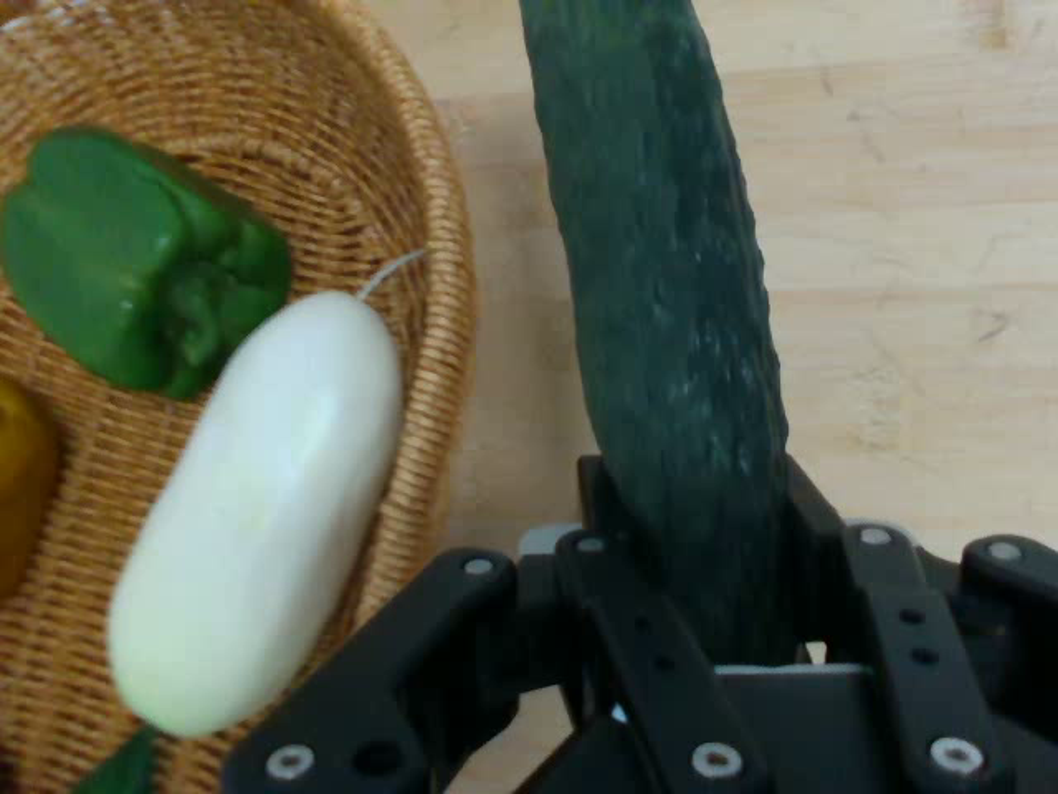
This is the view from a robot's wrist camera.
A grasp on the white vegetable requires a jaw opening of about 5.8 cm.
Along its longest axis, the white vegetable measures 15.3 cm.
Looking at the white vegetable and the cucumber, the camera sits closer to the cucumber.
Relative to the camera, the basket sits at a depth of 27.2 cm.
